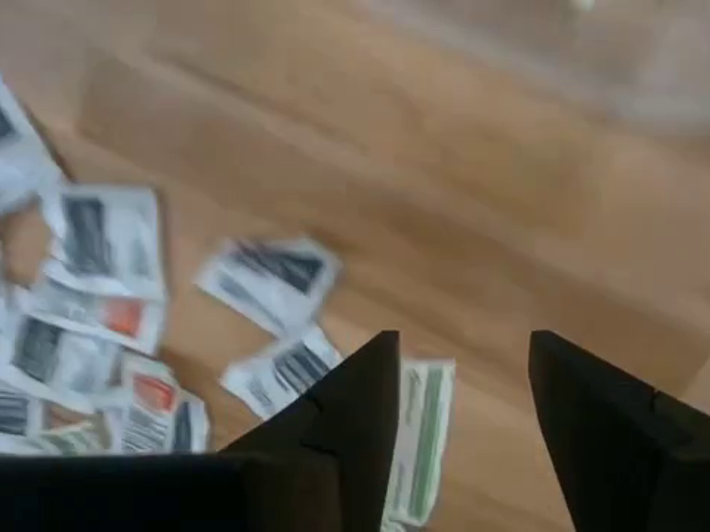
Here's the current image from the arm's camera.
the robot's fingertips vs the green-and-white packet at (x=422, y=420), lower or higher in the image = higher
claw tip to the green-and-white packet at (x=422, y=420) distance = 4.7 in
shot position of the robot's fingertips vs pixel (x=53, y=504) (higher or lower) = higher
